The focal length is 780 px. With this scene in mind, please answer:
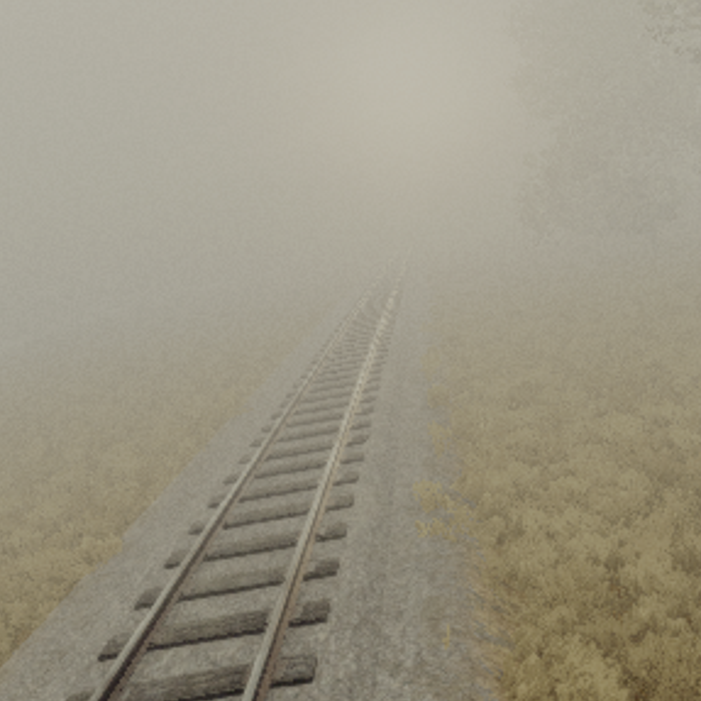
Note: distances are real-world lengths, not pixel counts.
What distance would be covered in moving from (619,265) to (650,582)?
97.0 ft

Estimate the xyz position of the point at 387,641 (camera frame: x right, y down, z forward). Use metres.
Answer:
(0.42, 2.87, 8.89)

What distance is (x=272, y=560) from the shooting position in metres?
11.1

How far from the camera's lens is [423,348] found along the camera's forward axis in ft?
82.7

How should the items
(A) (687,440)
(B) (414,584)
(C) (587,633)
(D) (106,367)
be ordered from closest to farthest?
(C) (587,633)
(B) (414,584)
(A) (687,440)
(D) (106,367)

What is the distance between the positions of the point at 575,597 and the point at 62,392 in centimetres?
2625

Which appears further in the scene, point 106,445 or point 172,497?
point 106,445

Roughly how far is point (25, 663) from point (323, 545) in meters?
3.65

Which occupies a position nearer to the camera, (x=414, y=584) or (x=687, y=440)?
(x=414, y=584)

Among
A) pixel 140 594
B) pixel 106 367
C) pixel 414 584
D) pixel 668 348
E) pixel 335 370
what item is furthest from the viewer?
pixel 106 367

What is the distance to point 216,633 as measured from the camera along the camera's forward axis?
30.8 ft

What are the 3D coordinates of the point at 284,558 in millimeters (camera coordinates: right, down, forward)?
(-820, 2567, 11112)

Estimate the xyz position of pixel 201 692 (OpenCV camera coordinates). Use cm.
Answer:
(-136, 308, 833)

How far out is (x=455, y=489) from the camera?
12865 millimetres

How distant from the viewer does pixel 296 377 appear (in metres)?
23.7

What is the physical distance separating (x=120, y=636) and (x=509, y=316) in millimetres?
22063

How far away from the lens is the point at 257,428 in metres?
18.5

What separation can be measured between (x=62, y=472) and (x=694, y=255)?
27.7 metres

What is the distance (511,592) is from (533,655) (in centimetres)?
210

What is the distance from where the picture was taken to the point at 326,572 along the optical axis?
33.7 feet

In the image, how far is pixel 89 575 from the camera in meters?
12.6

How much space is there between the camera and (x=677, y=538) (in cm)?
980

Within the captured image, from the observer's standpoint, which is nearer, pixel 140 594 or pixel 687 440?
pixel 140 594
